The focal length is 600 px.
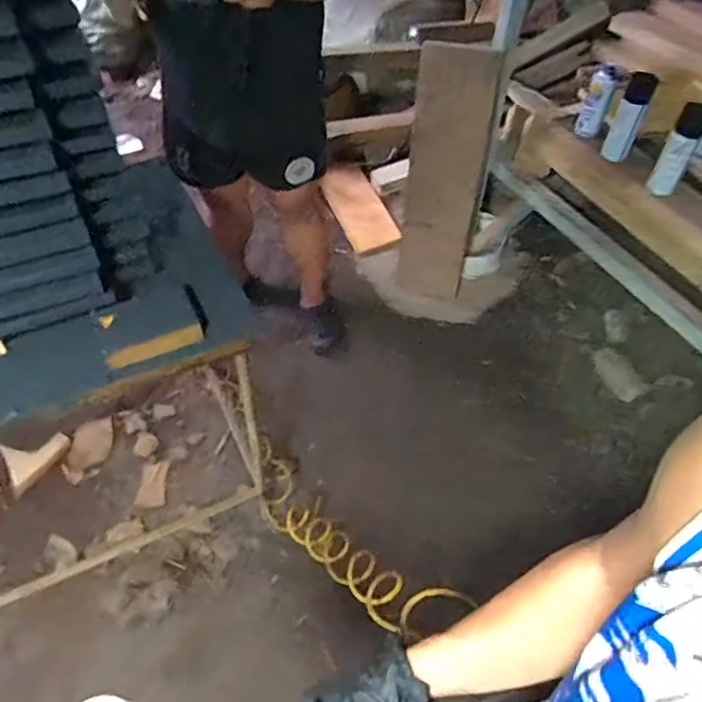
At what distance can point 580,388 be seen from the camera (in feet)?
6.34

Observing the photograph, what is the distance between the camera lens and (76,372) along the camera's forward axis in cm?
107.0

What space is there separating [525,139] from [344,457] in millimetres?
1100

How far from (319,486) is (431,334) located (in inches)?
25.59

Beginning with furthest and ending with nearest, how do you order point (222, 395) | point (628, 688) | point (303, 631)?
point (222, 395) → point (303, 631) → point (628, 688)

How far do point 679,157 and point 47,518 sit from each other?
194.9cm

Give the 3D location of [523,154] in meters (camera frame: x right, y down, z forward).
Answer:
(0.529, -0.603, 1.834)

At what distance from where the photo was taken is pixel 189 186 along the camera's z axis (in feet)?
5.83

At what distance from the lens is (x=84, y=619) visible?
1.46 meters

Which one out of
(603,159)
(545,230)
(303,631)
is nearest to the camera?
(303,631)

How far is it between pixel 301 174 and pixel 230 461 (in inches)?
34.77

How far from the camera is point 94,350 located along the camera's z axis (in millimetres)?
1060

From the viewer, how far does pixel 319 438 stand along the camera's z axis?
178.9 centimetres

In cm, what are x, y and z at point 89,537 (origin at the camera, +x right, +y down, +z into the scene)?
(-73.2, 52.3, 167.4)

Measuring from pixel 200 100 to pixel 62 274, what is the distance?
0.69 metres

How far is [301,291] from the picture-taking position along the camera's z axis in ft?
7.23

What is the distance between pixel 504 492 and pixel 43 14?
5.292ft

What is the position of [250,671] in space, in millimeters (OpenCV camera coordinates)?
(-234, 744, 1386)

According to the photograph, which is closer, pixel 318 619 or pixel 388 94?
pixel 318 619

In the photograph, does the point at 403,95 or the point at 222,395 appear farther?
the point at 403,95

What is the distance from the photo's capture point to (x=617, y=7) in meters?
2.28

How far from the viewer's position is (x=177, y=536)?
63.55 inches

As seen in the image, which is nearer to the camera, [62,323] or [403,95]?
[62,323]
